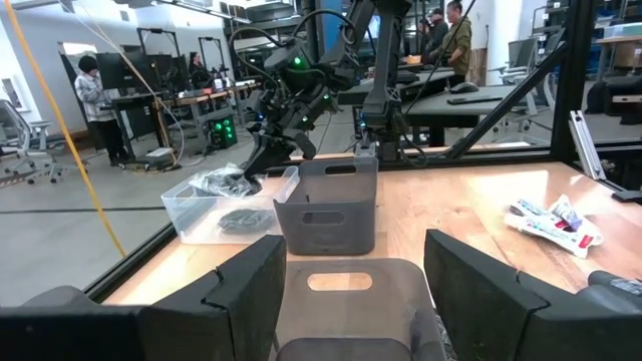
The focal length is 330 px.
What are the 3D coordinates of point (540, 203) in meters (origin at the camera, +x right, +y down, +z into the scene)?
(0.353, 0.030, 0.524)

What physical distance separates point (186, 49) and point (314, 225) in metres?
5.600

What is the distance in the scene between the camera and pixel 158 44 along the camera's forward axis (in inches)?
187.16

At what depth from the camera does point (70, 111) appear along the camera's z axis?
508.0 centimetres

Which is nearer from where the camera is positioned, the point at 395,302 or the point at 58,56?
the point at 395,302

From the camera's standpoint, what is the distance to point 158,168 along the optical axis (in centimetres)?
440.5

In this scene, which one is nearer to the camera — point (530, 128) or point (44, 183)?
point (530, 128)

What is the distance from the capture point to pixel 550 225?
0.435m

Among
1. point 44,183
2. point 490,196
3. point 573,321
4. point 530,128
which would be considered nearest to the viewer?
point 573,321

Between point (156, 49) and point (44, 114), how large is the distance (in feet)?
7.255

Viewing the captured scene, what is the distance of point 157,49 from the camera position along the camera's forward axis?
473.8 centimetres

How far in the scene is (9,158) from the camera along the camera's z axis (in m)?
4.712

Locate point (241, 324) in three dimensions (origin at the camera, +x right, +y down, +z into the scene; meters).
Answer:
(-0.017, 0.029, 0.066)

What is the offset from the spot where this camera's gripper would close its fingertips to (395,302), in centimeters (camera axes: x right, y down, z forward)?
(5.6, 8.9, 18.7)

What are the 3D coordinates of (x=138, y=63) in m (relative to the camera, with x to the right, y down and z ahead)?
(-2.294, -1.500, 4.002)

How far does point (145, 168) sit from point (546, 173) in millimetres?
4715

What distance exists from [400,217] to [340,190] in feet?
0.420

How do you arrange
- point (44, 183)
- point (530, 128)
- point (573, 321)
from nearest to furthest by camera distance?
point (573, 321) < point (530, 128) < point (44, 183)

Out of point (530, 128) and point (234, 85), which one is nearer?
point (530, 128)

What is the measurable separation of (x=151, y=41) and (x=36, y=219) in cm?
284.5

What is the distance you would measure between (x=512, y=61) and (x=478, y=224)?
474.0 cm

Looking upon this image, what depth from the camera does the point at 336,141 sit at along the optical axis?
3.571m

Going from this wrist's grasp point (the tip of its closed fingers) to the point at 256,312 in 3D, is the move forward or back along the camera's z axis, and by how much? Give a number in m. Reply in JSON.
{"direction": "back", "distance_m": 0.035}

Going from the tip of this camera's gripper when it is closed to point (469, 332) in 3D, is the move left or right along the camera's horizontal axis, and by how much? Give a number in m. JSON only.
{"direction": "right", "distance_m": 0.026}

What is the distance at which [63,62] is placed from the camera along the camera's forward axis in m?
4.843

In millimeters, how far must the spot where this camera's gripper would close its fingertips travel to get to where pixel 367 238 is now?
340

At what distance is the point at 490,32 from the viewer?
451.7 centimetres
